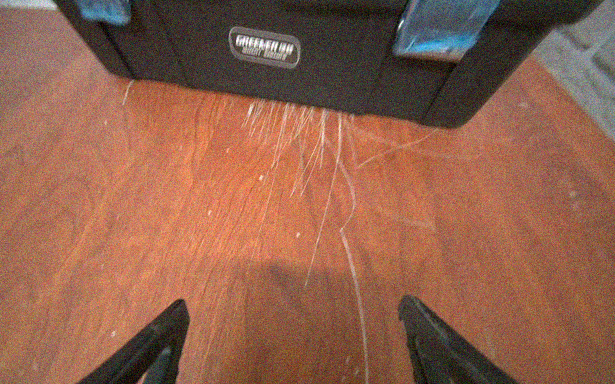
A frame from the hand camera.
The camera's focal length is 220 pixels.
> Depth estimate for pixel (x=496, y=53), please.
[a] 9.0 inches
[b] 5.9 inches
[b]
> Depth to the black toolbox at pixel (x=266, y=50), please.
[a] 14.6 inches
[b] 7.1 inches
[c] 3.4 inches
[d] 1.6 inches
[b]
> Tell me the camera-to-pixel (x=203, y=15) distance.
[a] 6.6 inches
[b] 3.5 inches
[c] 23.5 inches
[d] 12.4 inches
[a]
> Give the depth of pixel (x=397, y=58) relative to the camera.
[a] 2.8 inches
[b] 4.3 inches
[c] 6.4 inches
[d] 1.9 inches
[c]
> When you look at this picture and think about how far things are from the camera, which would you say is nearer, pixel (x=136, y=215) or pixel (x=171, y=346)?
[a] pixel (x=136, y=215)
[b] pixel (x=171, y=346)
[b]
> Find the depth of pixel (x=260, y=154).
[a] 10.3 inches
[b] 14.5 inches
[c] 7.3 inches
[c]
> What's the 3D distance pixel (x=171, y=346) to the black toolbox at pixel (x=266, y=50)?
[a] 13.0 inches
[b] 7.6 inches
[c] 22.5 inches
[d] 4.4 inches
[b]
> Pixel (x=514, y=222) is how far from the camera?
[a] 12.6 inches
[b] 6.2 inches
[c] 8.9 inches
[b]
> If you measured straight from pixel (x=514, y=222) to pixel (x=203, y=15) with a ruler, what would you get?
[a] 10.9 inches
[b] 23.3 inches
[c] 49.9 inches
[a]
